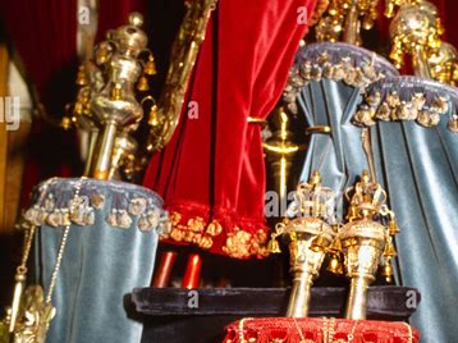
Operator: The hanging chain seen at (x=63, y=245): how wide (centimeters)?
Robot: 1 centimetre
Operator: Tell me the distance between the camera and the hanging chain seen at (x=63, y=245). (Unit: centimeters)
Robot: 165 centimetres
